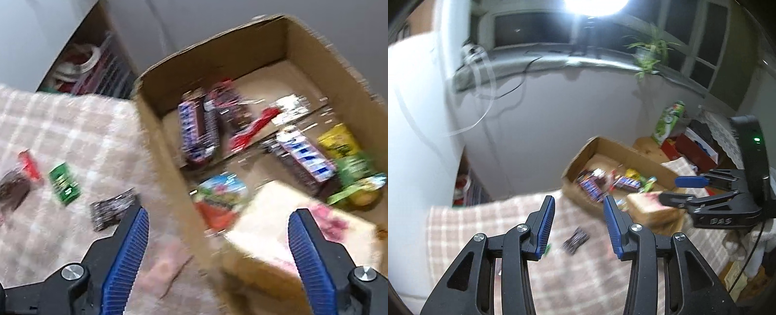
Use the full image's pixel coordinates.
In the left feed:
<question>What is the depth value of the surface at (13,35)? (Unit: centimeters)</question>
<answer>46.2 centimeters</answer>
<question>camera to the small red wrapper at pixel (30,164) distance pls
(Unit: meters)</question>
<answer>0.305 meters</answer>
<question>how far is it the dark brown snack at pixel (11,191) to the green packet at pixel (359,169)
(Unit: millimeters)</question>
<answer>341 millimeters</answer>
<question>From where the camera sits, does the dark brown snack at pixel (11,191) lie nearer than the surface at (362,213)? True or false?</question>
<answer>false</answer>
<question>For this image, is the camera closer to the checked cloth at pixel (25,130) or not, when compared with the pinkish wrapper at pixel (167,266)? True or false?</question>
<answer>false</answer>
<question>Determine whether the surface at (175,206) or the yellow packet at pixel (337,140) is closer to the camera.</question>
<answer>the surface at (175,206)</answer>
